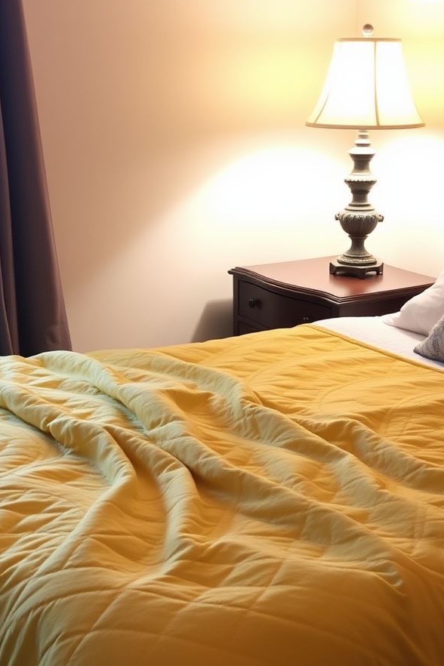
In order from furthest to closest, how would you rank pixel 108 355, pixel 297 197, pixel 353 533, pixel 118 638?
pixel 297 197 > pixel 108 355 > pixel 353 533 > pixel 118 638

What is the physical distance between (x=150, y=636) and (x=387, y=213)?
280 centimetres

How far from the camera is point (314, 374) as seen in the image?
218 cm

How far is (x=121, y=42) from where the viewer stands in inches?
124

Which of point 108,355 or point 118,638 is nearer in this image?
point 118,638

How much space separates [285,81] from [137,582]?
2719 mm

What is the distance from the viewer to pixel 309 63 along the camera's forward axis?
3.57 m

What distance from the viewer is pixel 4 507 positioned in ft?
4.69

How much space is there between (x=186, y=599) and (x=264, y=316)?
2150 millimetres

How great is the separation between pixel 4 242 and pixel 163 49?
37.0 inches

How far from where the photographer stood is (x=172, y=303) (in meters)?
3.47

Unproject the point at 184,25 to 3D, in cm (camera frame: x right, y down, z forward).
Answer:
(-13, -111, 326)

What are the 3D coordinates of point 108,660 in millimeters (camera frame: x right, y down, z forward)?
(-135, 389, 1053)

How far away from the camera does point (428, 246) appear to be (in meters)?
3.43

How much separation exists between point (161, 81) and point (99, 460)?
201 centimetres

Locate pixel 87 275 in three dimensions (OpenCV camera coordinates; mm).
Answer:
(-489, -209, 3273)

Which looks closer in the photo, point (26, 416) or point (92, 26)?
point (26, 416)

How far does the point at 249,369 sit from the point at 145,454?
0.67m

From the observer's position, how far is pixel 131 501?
144cm

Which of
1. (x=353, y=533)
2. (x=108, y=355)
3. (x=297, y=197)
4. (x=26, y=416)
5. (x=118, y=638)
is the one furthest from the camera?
(x=297, y=197)

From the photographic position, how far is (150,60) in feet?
10.6

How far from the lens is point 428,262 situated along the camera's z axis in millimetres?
3447

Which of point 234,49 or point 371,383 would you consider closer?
point 371,383
